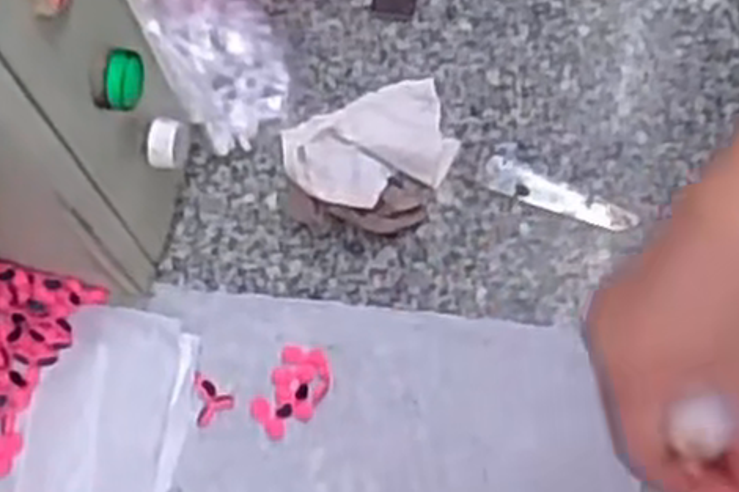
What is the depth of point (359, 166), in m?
0.655
